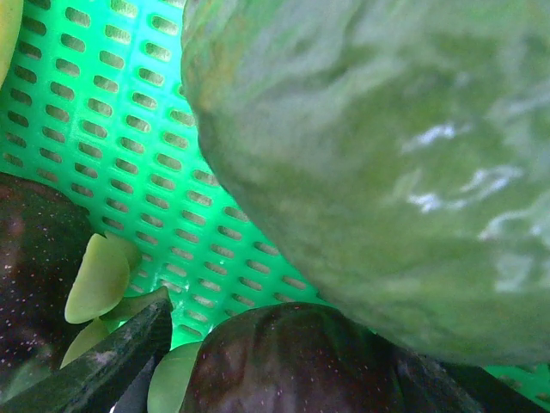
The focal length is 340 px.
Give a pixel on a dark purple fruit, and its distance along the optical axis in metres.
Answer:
(292, 362), 0.065 metres

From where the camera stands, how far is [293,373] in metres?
0.064

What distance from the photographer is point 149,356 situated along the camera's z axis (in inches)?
3.17

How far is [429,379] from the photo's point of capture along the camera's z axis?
0.066m

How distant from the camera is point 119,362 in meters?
0.067

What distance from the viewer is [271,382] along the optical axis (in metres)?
0.062

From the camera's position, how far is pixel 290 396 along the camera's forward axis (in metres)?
0.061

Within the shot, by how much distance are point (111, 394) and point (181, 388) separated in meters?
0.019

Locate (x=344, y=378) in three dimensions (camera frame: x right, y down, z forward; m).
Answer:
(0.014, 0.034, 0.066)

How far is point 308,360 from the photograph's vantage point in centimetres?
6.7

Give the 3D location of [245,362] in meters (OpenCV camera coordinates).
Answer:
(-0.005, 0.031, 0.066)

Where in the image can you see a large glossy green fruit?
(387,155)

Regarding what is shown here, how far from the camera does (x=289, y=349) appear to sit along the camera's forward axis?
0.222 feet
